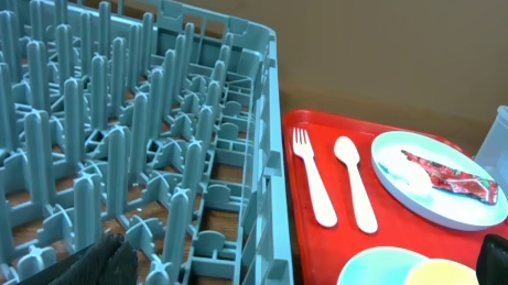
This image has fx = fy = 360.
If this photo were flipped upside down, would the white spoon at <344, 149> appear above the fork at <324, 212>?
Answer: No.
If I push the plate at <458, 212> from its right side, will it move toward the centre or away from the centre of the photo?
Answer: Toward the centre.
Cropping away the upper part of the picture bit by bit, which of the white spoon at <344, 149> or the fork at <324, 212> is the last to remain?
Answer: The fork.
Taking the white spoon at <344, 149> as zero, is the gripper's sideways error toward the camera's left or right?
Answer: Left.
